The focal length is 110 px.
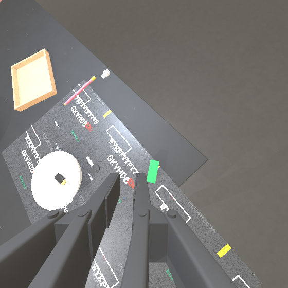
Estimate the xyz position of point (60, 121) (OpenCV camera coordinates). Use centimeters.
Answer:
(-27.7, -7.3, 36.9)

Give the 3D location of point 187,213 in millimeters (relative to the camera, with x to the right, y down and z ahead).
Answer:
(100, 160, 257)

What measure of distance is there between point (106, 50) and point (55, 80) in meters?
1.602

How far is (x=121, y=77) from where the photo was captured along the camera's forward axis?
1.437m

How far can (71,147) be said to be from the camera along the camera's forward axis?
0.344m

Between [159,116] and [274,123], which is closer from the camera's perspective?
[159,116]

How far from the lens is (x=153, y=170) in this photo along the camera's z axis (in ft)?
0.851

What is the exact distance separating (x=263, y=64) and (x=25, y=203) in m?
2.070

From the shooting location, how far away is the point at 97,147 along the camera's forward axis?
0.328 metres

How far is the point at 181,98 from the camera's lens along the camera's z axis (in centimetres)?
124.3

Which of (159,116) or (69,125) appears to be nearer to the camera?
(159,116)

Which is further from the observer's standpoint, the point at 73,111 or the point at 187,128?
the point at 187,128

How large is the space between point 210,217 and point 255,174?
560 mm

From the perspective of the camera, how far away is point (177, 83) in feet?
4.224

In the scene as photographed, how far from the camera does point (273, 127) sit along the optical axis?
1.034 meters

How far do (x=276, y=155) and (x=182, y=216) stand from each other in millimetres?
1311

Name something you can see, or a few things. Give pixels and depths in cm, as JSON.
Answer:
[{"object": "plug", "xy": [60, 179], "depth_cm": 31.3}, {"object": "key", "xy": [93, 166], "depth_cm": 31.4}, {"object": "bowl", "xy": [48, 184], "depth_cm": 32.0}, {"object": "pen", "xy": [79, 91], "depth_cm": 37.3}, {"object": "block", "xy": [152, 171], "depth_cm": 25.9}, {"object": "tray", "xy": [32, 81], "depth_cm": 42.9}]

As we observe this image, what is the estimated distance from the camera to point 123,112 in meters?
0.338
